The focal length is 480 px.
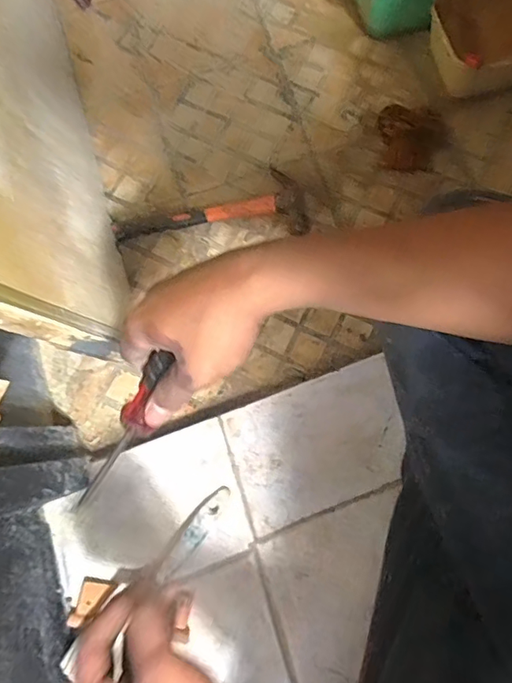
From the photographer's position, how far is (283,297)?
0.28 metres

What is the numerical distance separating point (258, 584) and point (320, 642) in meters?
0.08

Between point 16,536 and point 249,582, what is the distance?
23.8 cm

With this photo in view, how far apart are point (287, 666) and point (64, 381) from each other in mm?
409

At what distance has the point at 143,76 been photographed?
725 mm

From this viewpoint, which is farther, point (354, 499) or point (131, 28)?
point (131, 28)

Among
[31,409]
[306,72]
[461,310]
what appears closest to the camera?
[461,310]

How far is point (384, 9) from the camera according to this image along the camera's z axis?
0.59 meters

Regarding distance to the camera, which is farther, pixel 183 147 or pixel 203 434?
pixel 183 147

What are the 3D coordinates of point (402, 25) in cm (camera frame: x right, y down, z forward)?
(21.1, -45.8, 60.9)

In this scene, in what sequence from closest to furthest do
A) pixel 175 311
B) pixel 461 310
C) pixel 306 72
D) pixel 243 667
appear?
pixel 461 310 → pixel 175 311 → pixel 243 667 → pixel 306 72

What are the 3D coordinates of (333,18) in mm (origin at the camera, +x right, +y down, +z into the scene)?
(123, -514, 681)

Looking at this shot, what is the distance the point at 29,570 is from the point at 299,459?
285 mm

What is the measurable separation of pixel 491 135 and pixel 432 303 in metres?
0.48

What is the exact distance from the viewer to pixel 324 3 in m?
0.69

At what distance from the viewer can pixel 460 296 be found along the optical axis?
0.891ft

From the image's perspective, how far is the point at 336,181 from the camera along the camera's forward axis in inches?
25.36

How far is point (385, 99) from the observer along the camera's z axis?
0.64m

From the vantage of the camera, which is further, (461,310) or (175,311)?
(175,311)

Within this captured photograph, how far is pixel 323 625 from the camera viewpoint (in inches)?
21.74

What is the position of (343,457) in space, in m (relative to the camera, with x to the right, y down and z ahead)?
(0.106, 0.126, 0.569)

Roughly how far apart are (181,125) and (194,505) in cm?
51.7

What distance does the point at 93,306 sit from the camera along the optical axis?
0.53 m
